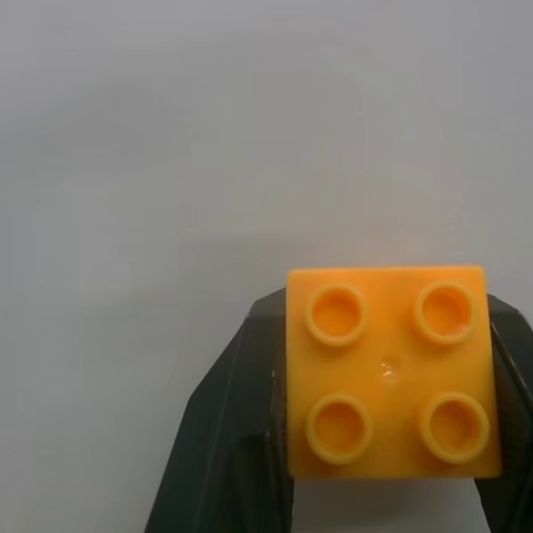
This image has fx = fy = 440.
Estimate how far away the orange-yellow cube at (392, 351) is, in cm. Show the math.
True span ≈ 3.3 cm
Edges: (392, 268), (394, 477)
Apparent span = √((394 − 392)² + (477 − 268)²) = 209 px
Depth = focal length × true span / apparent span = 440 × 3.3 / 209 = 6.9 cm
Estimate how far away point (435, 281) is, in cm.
7.2
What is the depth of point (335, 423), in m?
0.069
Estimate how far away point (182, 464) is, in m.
0.057
